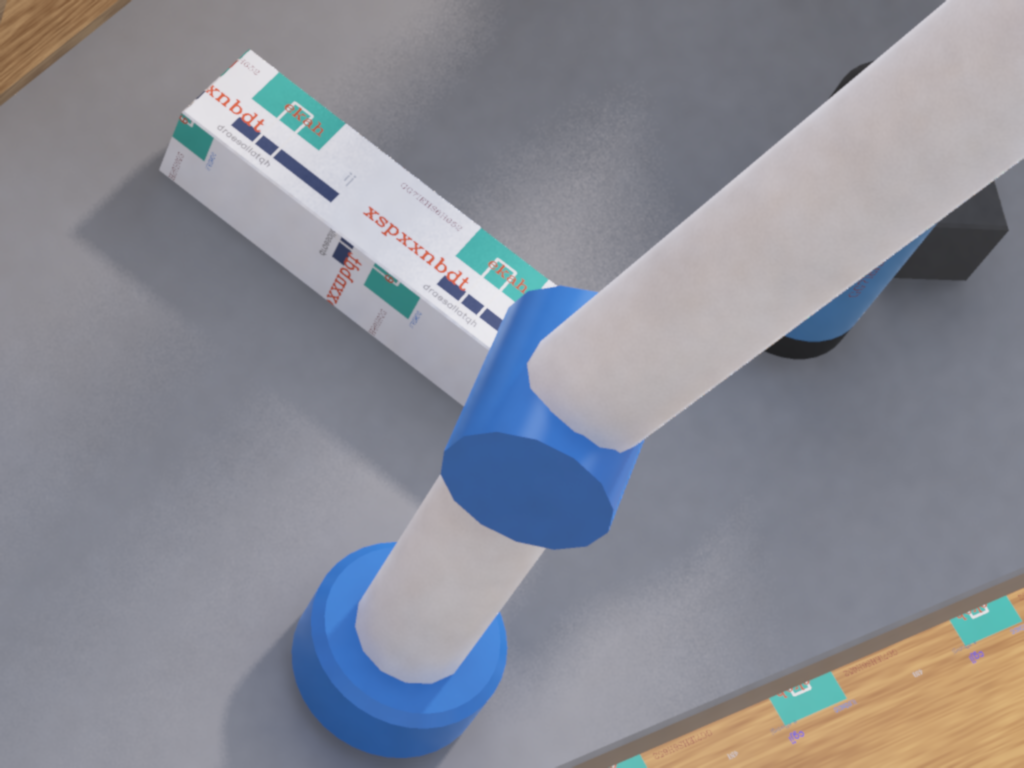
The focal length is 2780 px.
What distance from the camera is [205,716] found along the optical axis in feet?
3.264

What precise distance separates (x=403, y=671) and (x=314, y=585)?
0.228 ft

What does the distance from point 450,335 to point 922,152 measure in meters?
0.395

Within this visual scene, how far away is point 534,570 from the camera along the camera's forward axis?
1.071 metres

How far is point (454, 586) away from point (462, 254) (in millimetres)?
195

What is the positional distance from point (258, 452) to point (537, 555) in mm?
177

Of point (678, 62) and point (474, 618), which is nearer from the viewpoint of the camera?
point (474, 618)

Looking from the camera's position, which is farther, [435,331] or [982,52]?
[435,331]

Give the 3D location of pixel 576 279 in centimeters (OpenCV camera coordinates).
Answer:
(2.7, -4.3, 114.9)

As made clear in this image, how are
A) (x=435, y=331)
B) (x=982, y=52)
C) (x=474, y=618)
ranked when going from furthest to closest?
1. (x=435, y=331)
2. (x=474, y=618)
3. (x=982, y=52)

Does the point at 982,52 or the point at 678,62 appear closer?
the point at 982,52

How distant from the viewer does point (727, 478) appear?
1123 millimetres

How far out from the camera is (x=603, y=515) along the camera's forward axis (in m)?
0.852

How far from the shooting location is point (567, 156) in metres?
1.181

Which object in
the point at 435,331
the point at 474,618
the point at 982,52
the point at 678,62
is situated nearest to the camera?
the point at 982,52

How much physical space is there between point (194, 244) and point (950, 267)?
1.094 feet

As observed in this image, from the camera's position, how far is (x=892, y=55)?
2.325ft

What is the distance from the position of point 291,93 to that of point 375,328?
9.9 centimetres

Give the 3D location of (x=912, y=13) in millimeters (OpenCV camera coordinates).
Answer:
(186, -172, 1292)

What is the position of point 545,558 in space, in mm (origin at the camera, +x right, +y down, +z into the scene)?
(13, 68, 1075)

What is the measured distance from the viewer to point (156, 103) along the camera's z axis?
112.5 cm

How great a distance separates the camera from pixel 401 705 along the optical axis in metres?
0.983

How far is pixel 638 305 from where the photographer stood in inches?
31.42
